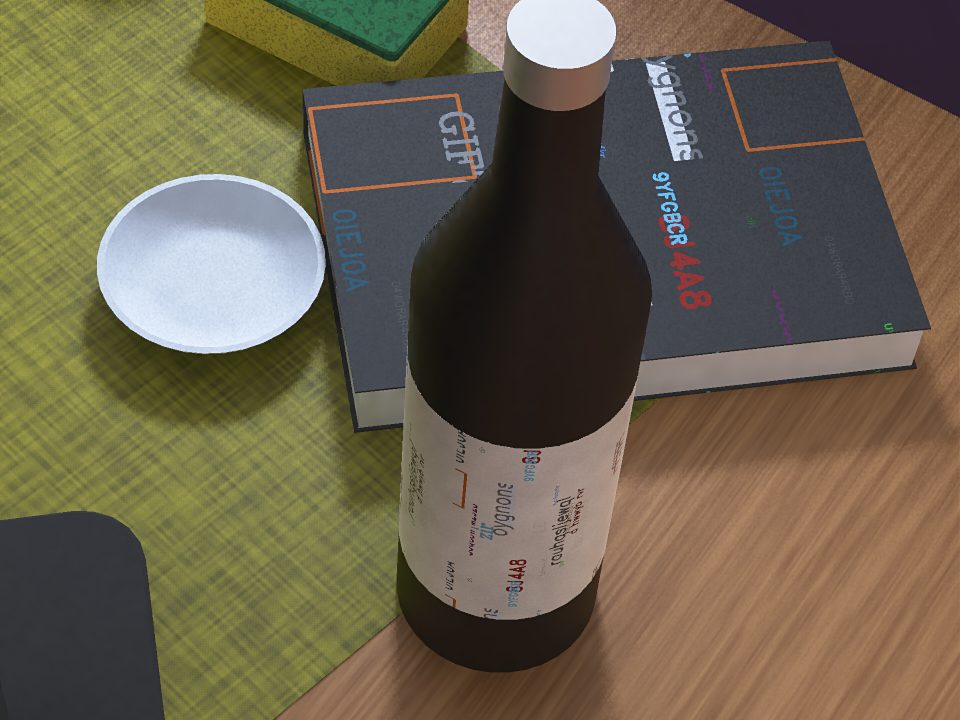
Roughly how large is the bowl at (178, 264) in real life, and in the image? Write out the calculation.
Actual size ~ 9.2 cm
Edge pixels: (97, 264), (325, 264)
Apparent size = 325 - 97 = 228 px
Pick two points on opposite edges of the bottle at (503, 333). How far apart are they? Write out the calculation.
Actual size ~ 7.4 cm
Edge pixels: (408, 329), (643, 341)
Apparent size = sqrt((643 - 408)**2 + (341 - 329)**2) = 235 px
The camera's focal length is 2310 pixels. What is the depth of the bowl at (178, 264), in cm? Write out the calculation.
Distance = focal length * actual size / apparent size = 2310 * 9.2 / 228 = 93.2 cm
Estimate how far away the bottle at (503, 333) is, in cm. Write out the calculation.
Distance = focal length * actual size / apparent size = 2310 * 7.4 / 235 = 72.7 cm
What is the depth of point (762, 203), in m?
0.96
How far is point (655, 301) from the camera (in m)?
0.92
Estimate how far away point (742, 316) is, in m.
0.92
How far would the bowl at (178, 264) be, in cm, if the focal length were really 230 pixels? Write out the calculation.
Distance = focal length * actual size / apparent size = 230 * 9.2 / 228 = 9.3 cm
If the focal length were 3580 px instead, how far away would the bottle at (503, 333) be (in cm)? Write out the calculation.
Distance = focal length * actual size / apparent size = 3580 * 7.4 / 235 = 112.7 cm
